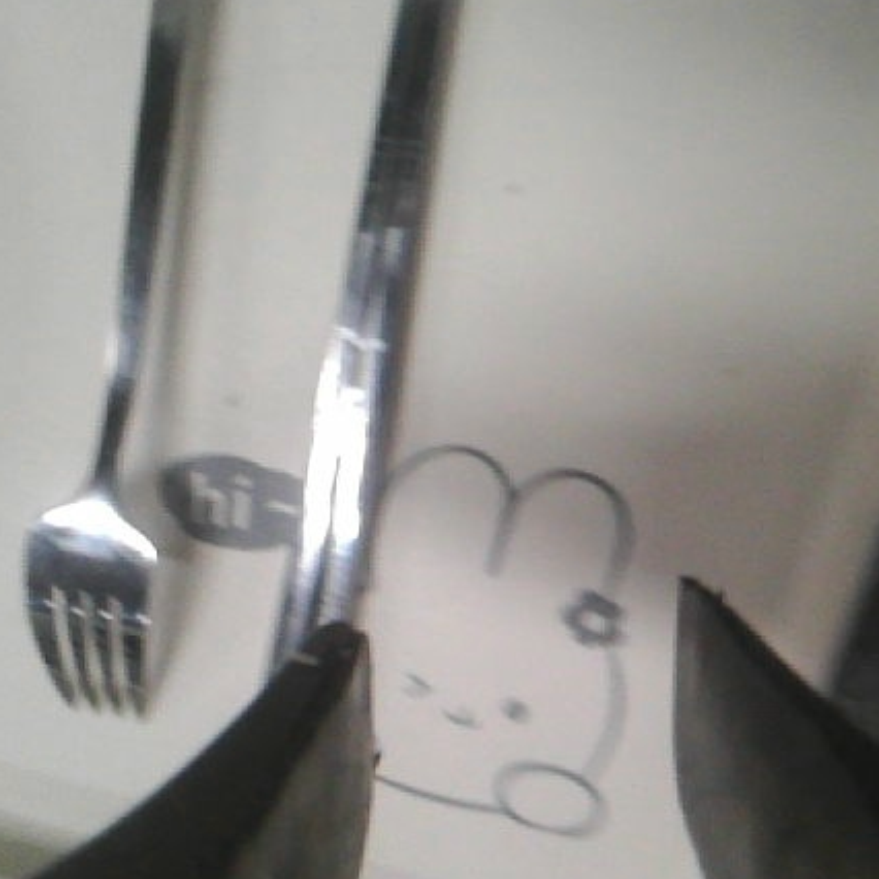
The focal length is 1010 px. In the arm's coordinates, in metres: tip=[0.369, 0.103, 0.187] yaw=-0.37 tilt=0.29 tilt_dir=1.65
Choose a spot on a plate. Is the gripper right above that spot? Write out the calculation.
Plate: pixel (733, 168)
Where the gripper would land: (580, 550)
Error right in the image: about 0.027 m
Error up in the image: about 0.066 m
Image right, in the arm's axes = (cos(yaw), sin(yaw)) = (cos(-0.37), sin(-0.37)) = (0.932, -0.362)
Image up, in the arm's axes = (-sin(yaw), cos(yaw)) = (0.362, 0.932)
Move = error right * image right + error up * image up = 0.027 * (0.932, -0.362) + 0.066 * (0.362, 0.932) = (0.049, 0.052) m
Target = tip + move = (0.369, 0.103) + (0.049, 0.052) = (0.418, 0.155) m
Distance to move = sqrt(0.049^2 + 0.052^2) = 0.071 m
Lined up (within 0.02 m)? 0.071 >= 0.02, so no
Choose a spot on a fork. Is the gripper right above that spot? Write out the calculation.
Fork: pixel (91, 562)
Where the gripper would land: (580, 550)
Error right in the image: about -0.086 m
Error up in the image: about 0.001 m
Image right, in the arm's axes = (cos(yaw), sin(yaw)) = (cos(-0.37), sin(-0.37)) = (0.932, -0.362)
Image up, in the arm's axes = (-sin(yaw), cos(yaw)) = (0.362, 0.932)
Move = error right * image right + error up * image up = -0.086 * (0.932, -0.362) + 0.001 * (0.362, 0.932) = (-0.080, 0.032) m
Target = tip + move = (0.369, 0.103) + (-0.080, 0.032) = (0.289, 0.135) m
Distance to move = sqrt((-0.080)^2 + 0.032^2) = 0.086 m
Lined up (within 0.02 m)? 0.086 >= 0.02, so no
